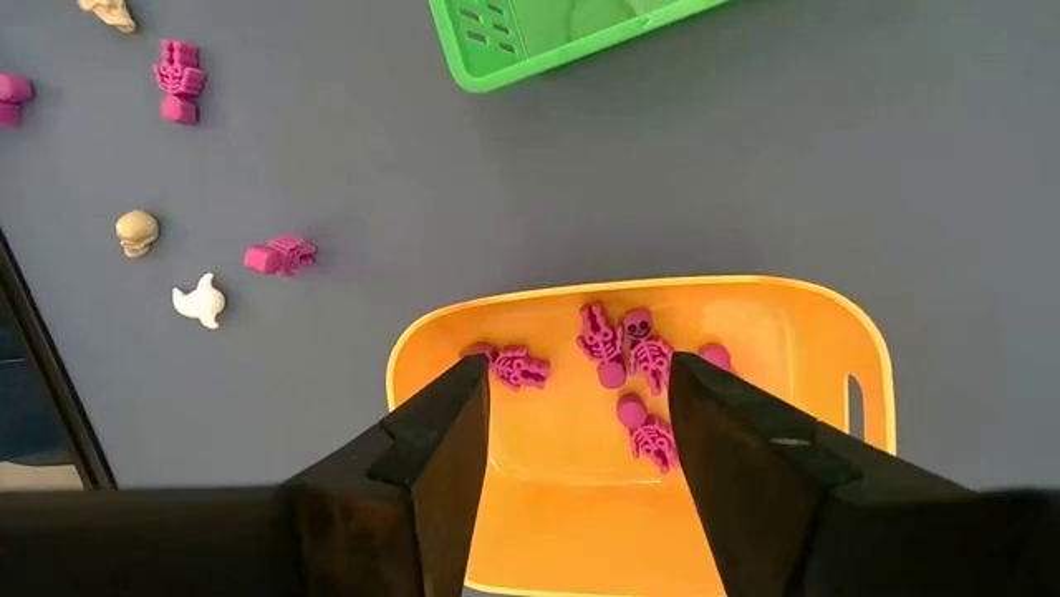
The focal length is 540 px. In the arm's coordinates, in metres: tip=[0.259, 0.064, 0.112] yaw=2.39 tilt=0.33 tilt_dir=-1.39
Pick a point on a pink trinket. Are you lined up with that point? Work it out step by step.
Pink trinket: pixel (602, 334)
Spot straight below the gripper: (625, 302)
Error right in the picture: about -0.009 m
Error up in the picture: about -0.012 m
Picture right, in the arm's axes = (cos(yaw), sin(yaw)) = (cos(2.39), sin(2.39)) = (-0.731, 0.683)
Picture up, in the arm's axes = (-sin(yaw), cos(yaw)) = (-0.683, -0.731)
Move = error right * picture right + error up * picture up = -0.009 * (-0.731, 0.683) + (-0.012) * (-0.683, -0.731) = (0.015, 0.003) m
Target = tip + move = (0.259, 0.064) + (0.015, 0.003) = (0.274, 0.067) m
Distance to move = sqrt(0.015^2 + 0.003^2) = 0.015 m
Lined up (within 0.02 m)? 0.015 < 0.02, so yes
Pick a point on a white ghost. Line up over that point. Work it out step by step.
White ghost: pixel (201, 304)
Spot straight below the gripper: (625, 302)
Error right in the picture: about -0.201 m
Error up in the picture: about -0.010 m
Picture right, in the arm's axes = (cos(yaw), sin(yaw)) = (cos(2.39), sin(2.39)) = (-0.731, 0.683)
Picture up, in the arm's axes = (-sin(yaw), cos(yaw)) = (-0.683, -0.731)
Move = error right * picture right + error up * picture up = -0.201 * (-0.731, 0.683) + (-0.010) * (-0.683, -0.731) = (0.154, -0.130) m
Target = tip + move = (0.259, 0.064) + (0.154, -0.130) = (0.413, -0.066) m
Distance to move = sqrt(0.154^2 + (-0.130)^2) = 0.202 m
Lined up to begin with (within 0.02 m)? 0.202 >= 0.02, so no
